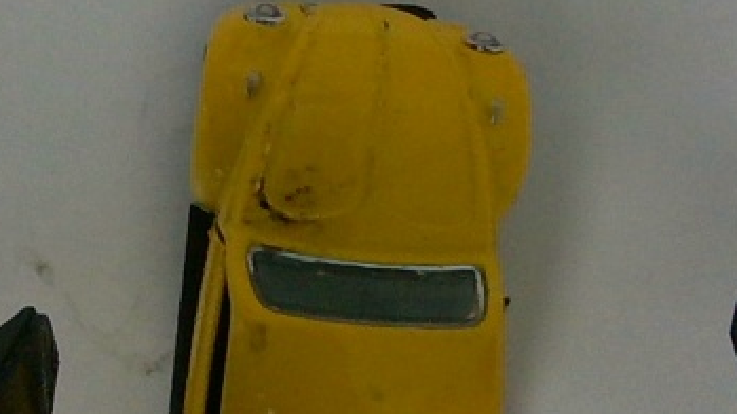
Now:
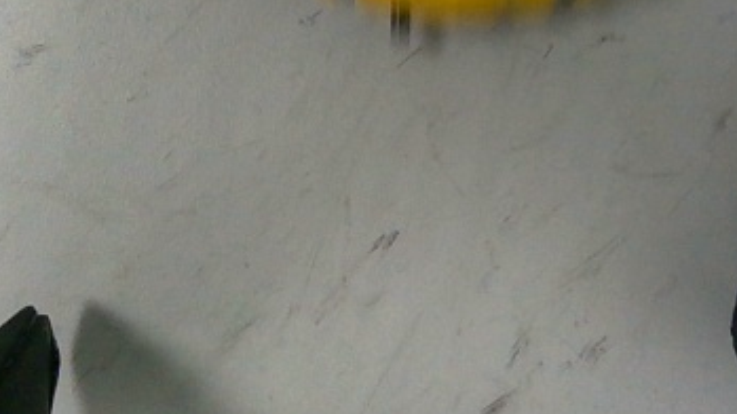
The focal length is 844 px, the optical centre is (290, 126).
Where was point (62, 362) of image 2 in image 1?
on the gripper
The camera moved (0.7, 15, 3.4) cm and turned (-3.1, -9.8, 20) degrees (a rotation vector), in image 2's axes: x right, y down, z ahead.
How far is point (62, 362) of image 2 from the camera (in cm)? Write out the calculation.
In image 1: it moves with the camera, so can't triangulate
Depth: about 10.8 cm
